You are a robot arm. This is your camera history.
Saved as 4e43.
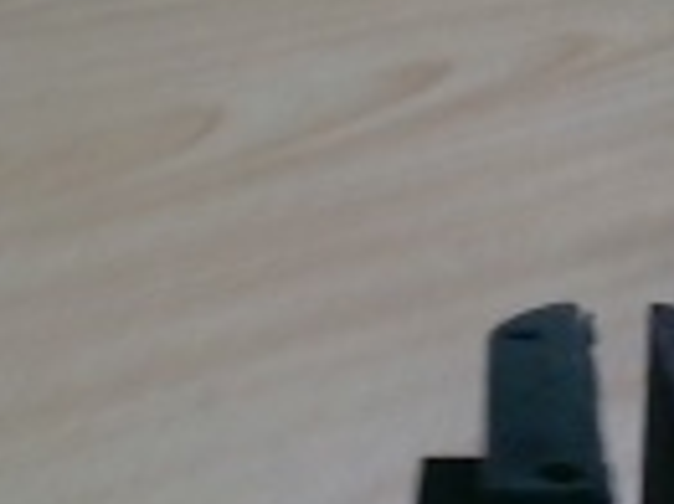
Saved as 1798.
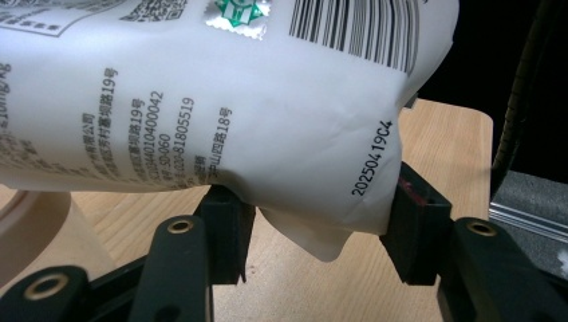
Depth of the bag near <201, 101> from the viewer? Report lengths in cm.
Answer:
6.7
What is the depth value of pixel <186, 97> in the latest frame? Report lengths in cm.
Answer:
6.7
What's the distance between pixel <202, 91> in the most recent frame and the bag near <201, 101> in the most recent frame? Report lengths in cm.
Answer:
0.2
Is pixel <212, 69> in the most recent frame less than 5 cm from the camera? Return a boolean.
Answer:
false
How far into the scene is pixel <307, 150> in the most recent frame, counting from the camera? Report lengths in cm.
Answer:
7.0
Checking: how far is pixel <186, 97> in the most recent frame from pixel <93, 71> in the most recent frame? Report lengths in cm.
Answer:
2.2
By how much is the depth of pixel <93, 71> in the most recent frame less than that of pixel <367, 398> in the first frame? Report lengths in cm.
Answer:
10.6
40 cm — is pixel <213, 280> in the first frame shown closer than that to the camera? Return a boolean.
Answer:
true
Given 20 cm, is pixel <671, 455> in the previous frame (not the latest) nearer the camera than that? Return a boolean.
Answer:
true
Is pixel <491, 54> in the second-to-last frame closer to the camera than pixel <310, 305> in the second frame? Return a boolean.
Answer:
false
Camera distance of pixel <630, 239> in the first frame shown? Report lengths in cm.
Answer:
19.8
